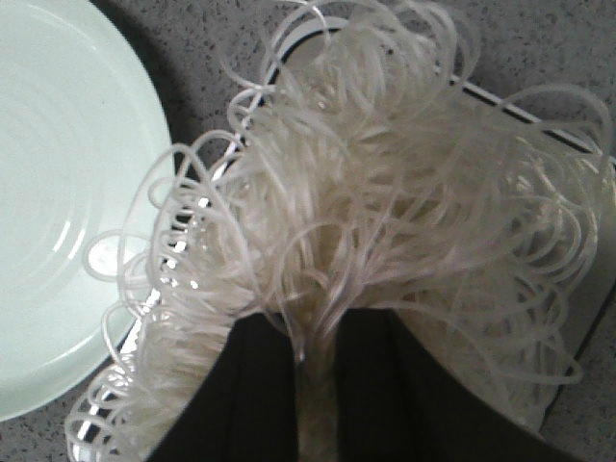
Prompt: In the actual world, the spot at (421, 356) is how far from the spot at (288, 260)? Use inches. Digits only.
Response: 1.7

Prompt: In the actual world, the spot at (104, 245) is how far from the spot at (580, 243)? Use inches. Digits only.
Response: 7.4

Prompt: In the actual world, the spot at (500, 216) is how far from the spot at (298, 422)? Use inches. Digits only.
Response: 2.9

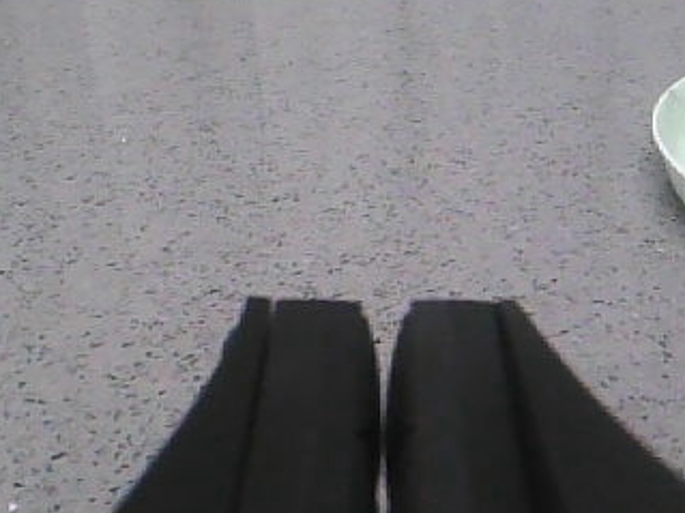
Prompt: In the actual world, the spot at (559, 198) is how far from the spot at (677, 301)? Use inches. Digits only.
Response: 2.8

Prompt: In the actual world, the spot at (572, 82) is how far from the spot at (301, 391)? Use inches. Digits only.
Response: 14.6

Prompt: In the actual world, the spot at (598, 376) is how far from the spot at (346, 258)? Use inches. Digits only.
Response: 3.6

